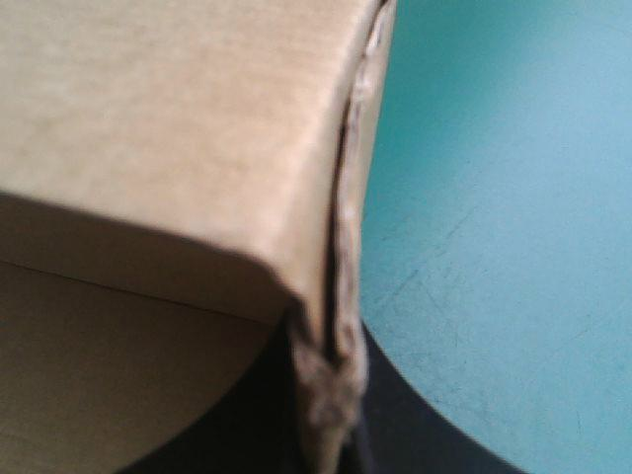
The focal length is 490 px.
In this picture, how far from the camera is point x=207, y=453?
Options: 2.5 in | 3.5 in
2.5 in
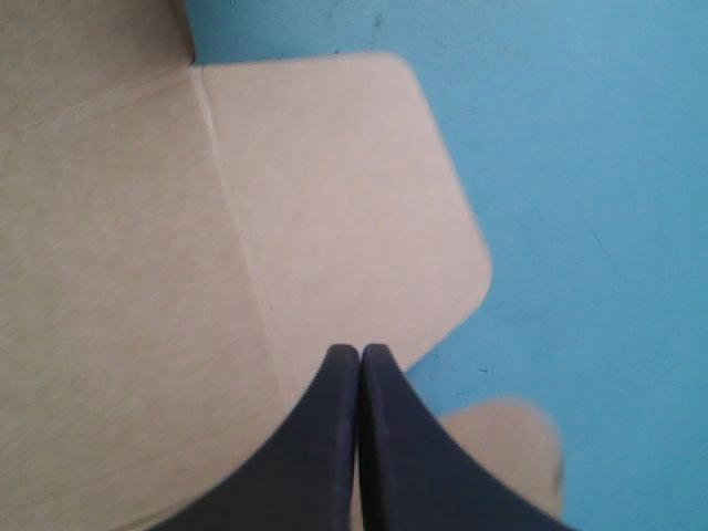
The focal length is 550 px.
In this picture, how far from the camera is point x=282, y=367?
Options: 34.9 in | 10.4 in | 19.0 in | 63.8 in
10.4 in
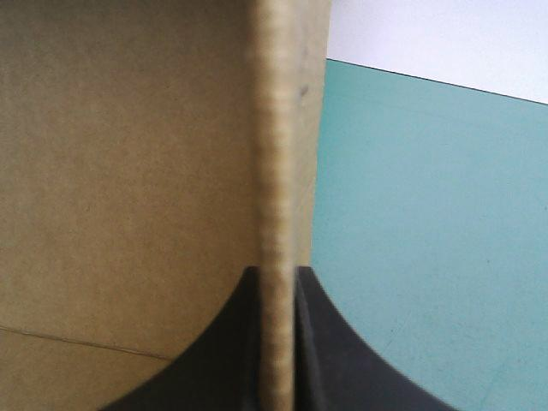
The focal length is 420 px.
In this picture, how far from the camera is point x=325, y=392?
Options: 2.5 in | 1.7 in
2.5 in
